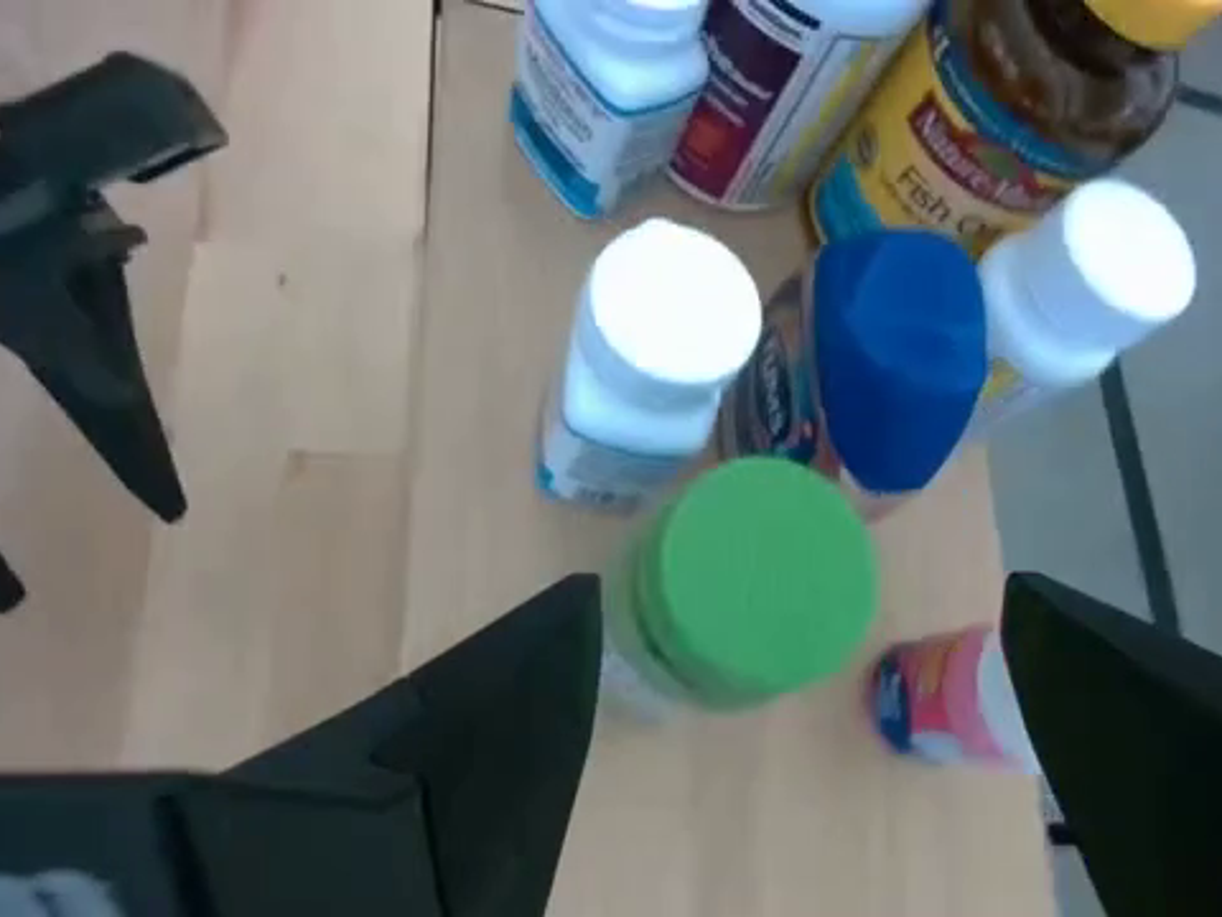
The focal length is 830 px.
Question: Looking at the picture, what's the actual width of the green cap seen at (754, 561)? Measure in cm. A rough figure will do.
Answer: 4 cm

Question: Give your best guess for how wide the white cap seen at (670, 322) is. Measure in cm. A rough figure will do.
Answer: 4 cm

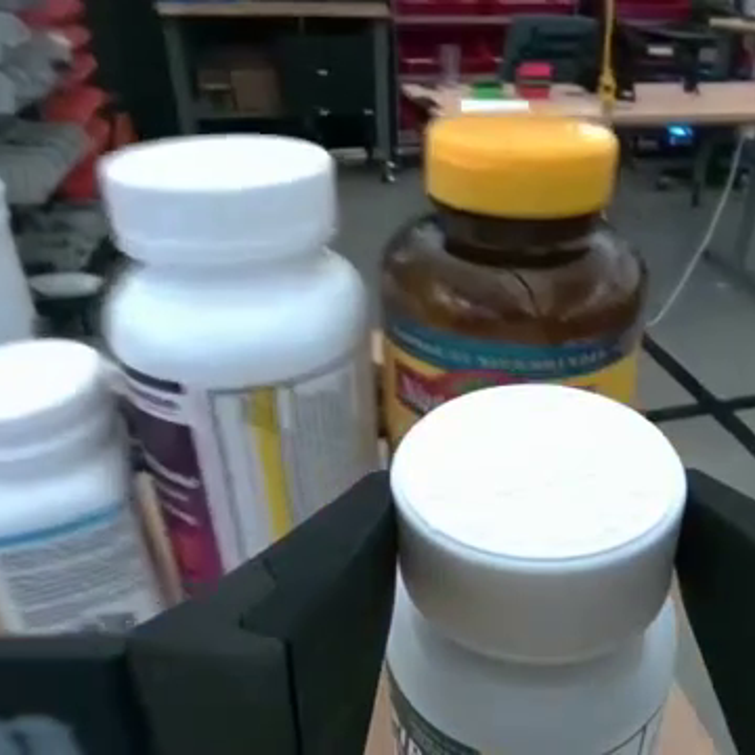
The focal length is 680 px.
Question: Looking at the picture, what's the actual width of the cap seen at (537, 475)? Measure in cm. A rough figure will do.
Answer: 4 cm

